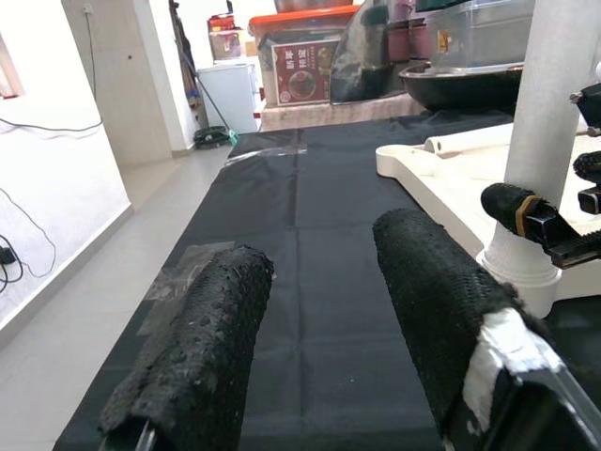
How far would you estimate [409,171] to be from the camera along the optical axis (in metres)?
0.470

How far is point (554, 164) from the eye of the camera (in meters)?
0.226

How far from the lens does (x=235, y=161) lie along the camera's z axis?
0.694 m

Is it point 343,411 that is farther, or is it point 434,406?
point 343,411

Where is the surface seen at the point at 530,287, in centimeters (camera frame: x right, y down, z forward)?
(14.6, 4.1, 24.8)

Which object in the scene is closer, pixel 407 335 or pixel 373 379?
pixel 407 335

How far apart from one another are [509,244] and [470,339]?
0.215m

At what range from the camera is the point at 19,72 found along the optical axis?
1422 millimetres

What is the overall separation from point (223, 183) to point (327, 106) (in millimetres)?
644

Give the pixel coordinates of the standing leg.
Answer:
(549, 141)

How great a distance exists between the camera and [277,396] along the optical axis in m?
0.226

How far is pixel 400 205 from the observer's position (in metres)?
0.447

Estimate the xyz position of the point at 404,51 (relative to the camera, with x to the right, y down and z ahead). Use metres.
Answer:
(0.302, -0.523, 1.157)

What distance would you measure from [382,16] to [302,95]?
316mm

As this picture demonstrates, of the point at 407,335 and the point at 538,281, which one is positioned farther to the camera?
the point at 538,281

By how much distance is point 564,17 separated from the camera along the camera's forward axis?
0.199m

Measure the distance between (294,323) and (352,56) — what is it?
1.004 metres

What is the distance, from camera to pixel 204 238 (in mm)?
435
